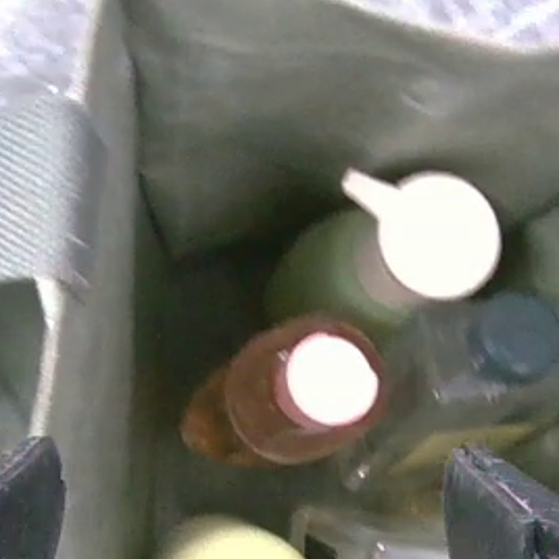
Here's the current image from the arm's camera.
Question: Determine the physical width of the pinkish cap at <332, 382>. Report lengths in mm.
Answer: Approximately 32 millimeters.

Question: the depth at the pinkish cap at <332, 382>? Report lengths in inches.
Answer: 10.8 inches, roughly.

